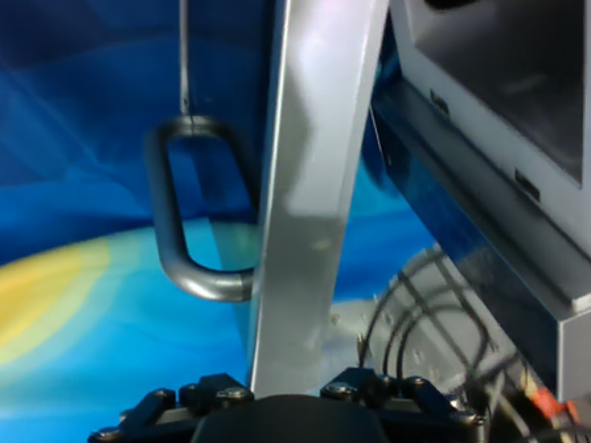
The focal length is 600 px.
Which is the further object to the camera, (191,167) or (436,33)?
(191,167)

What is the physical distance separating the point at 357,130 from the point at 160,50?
279mm

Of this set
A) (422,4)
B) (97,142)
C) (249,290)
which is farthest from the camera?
(97,142)

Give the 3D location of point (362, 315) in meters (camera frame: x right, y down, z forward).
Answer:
(0.071, 0.099, 0.628)

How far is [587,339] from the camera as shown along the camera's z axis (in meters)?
0.285

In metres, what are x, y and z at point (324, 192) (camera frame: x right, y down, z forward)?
(0.009, -0.009, 0.192)

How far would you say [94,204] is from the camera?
1.543 feet

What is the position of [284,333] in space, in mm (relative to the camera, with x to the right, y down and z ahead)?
(-4, 40, 210)

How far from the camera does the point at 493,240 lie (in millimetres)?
318

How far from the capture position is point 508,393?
84.2 cm

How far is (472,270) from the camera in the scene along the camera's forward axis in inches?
14.73

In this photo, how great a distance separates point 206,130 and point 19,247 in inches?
8.04

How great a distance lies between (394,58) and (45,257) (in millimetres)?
305

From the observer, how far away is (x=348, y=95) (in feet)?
0.568

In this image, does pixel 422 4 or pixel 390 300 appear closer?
pixel 422 4

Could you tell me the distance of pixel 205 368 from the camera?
608mm

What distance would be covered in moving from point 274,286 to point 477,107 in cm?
19.9

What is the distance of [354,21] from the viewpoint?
0.161 metres

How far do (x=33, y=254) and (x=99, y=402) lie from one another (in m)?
0.194

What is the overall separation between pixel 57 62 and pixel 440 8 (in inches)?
10.15

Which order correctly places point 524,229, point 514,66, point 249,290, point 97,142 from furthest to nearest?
point 97,142 > point 514,66 > point 524,229 > point 249,290

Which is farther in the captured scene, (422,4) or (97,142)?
(97,142)

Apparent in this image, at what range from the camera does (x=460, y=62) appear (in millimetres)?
373
